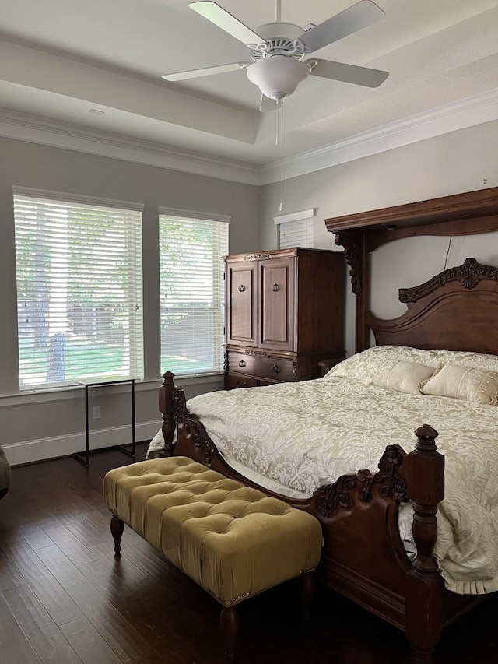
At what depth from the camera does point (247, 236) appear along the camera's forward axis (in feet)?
18.7

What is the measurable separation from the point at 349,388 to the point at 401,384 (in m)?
0.36

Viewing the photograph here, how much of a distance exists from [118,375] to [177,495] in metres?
2.63

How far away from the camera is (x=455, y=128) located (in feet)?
12.7

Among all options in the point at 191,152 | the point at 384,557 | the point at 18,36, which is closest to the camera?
the point at 384,557

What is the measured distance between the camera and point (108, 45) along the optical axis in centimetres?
349

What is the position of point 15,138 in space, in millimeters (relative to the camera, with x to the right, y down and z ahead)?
(-1899, -1573, 4145)

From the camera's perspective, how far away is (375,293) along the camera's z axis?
15.0 feet

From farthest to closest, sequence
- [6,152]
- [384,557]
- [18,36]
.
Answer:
[6,152], [18,36], [384,557]

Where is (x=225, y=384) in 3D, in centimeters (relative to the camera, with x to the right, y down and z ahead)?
(-25, 55, 542)

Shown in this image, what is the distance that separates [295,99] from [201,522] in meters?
3.59

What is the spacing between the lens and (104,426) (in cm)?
472

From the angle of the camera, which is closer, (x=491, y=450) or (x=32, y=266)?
(x=491, y=450)

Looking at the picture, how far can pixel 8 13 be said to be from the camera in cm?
310

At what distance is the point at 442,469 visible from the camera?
1.76 metres

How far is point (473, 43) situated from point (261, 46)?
1545mm

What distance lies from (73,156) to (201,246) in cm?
151

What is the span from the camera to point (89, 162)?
4.54 m

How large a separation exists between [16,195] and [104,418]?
207 cm

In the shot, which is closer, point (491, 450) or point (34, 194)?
point (491, 450)

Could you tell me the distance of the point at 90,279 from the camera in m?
4.61

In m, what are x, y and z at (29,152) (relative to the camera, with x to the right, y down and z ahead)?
(-1.82, -1.49, 4.22)

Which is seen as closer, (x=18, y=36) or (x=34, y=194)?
(x=18, y=36)
